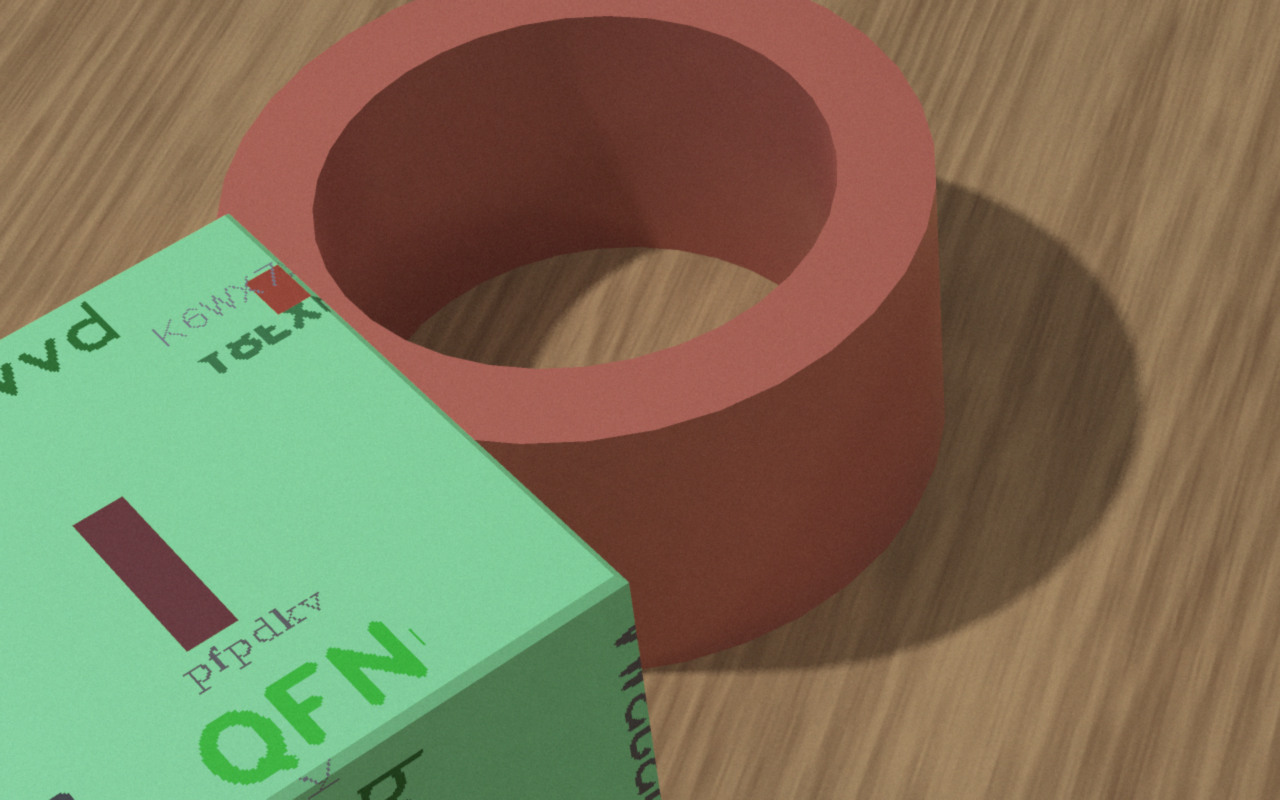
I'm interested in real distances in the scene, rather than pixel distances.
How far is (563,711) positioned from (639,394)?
162 mm

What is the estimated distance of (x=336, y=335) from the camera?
0.897 feet

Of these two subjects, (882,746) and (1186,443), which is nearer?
(882,746)

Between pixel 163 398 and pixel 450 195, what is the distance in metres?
0.221

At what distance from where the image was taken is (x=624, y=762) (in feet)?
0.868

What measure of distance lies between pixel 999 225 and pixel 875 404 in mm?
79

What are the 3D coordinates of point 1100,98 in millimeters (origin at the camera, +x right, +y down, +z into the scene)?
(77, -51, 521)

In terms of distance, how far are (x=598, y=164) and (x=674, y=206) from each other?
0.014 m

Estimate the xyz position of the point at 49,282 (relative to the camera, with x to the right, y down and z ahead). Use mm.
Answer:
(-98, -20, 514)

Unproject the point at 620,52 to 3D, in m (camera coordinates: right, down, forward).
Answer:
(-0.003, -0.054, 0.477)

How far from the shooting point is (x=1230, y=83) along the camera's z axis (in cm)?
52.1

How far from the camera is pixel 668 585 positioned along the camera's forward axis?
432 mm

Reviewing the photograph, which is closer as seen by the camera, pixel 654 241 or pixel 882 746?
pixel 882 746

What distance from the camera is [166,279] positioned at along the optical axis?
0.921 ft

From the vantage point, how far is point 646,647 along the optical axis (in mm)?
440

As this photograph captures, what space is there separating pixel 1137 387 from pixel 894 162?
0.196 ft

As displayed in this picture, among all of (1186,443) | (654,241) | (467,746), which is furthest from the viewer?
(654,241)

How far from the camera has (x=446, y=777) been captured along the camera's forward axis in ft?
0.819

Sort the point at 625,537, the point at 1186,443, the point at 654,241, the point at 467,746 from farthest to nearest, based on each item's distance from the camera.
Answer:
the point at 654,241, the point at 1186,443, the point at 625,537, the point at 467,746

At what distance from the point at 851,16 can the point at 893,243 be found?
12.1 cm

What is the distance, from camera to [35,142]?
1.772 ft

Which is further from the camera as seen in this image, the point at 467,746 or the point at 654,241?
the point at 654,241

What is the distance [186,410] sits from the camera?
269 mm
